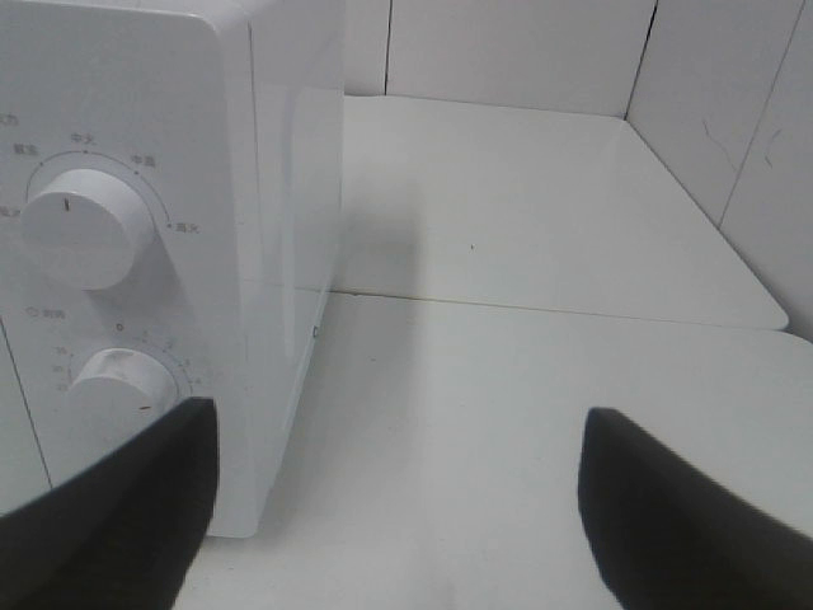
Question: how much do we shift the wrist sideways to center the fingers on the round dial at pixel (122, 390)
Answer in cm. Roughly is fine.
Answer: left: 10 cm

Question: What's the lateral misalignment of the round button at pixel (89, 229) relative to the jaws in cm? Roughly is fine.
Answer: left: 10 cm

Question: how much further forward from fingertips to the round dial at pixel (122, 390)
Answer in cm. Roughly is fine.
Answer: 11 cm

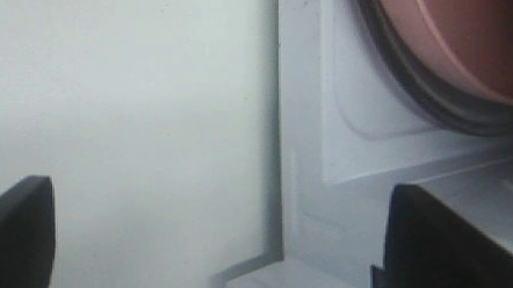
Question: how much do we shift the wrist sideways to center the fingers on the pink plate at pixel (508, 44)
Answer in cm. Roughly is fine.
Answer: right: 14 cm

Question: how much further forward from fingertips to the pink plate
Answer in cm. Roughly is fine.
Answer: 17 cm

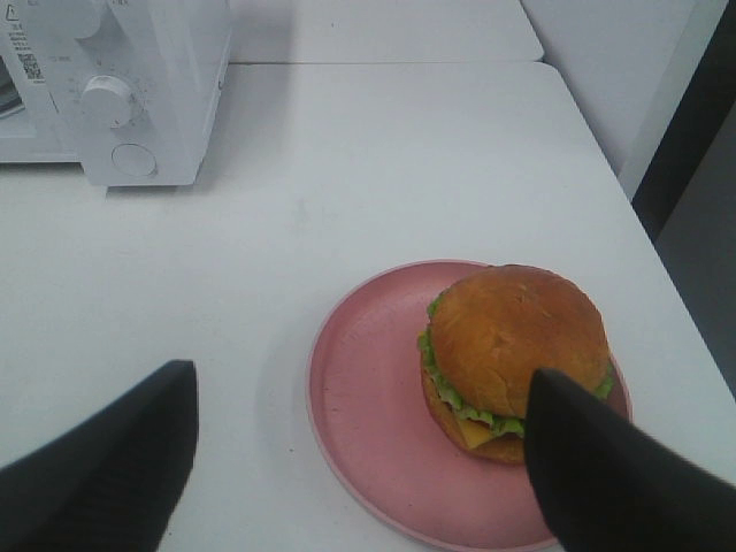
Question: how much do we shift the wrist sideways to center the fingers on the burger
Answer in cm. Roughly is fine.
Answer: right: 8 cm

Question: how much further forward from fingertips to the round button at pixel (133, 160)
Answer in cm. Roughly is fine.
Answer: 40 cm

